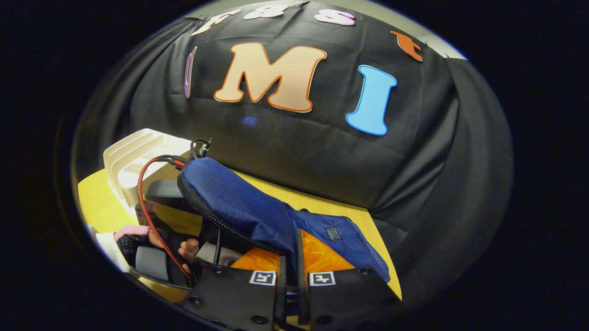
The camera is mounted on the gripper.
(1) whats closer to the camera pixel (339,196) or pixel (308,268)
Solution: pixel (308,268)
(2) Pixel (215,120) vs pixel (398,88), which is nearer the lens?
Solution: pixel (398,88)
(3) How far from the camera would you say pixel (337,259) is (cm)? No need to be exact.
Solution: 8
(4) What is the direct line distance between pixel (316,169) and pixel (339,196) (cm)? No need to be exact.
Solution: 17
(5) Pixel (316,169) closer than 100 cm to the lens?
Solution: yes
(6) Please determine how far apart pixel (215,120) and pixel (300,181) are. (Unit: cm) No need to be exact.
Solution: 47
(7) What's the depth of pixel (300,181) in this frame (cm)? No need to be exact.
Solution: 58
